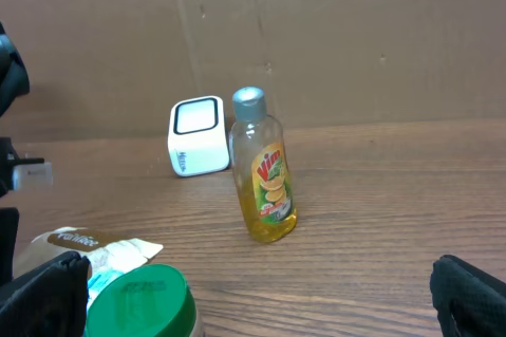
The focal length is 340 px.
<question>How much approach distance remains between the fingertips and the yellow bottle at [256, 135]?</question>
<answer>approx. 232 millimeters</answer>
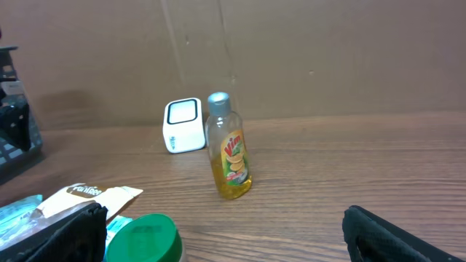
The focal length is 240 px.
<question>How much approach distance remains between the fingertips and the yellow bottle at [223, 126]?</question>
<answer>approx. 231 millimeters</answer>
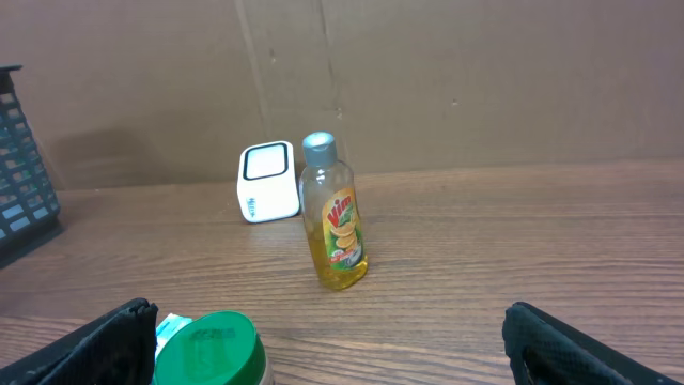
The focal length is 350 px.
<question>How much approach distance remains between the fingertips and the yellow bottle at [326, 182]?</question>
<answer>approx. 232 millimeters</answer>
